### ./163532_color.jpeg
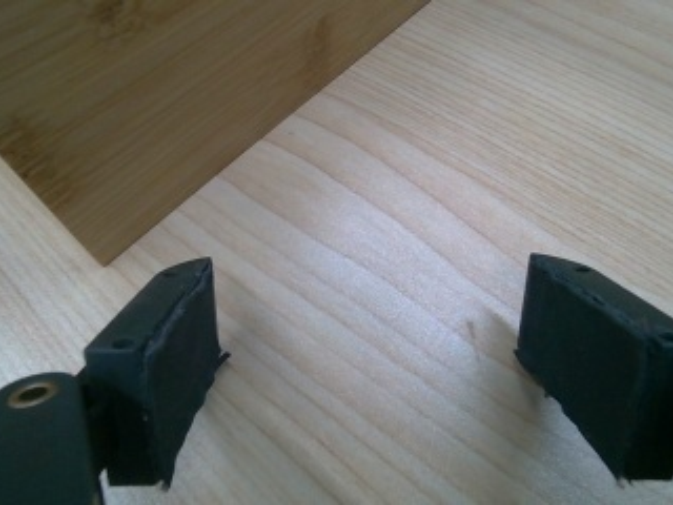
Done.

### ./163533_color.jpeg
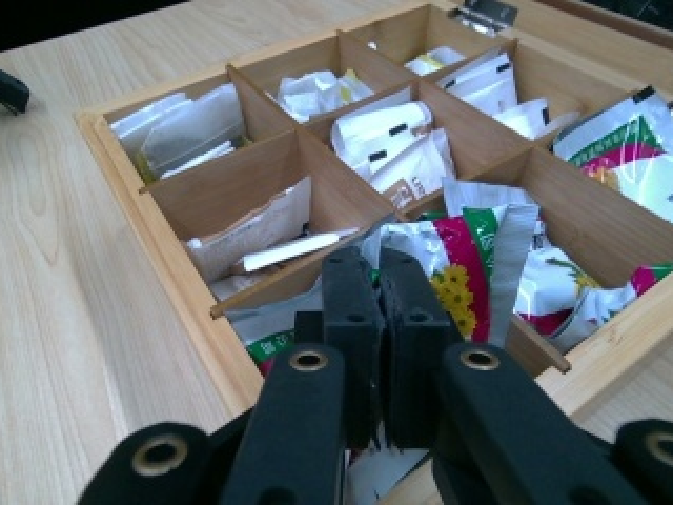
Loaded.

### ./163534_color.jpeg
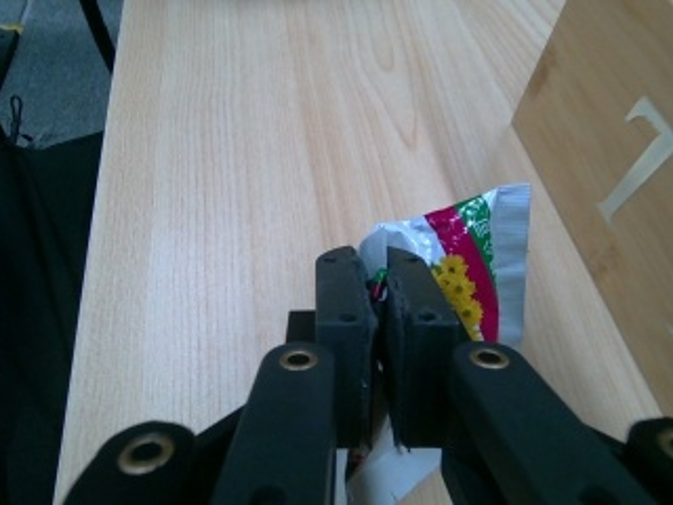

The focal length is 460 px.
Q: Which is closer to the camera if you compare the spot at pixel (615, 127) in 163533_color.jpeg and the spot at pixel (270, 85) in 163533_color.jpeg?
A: The spot at pixel (615, 127) in 163533_color.jpeg.
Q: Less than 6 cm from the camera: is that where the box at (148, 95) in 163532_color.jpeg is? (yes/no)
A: no
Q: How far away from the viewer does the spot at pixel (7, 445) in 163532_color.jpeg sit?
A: I'd estimate 5.0 cm.
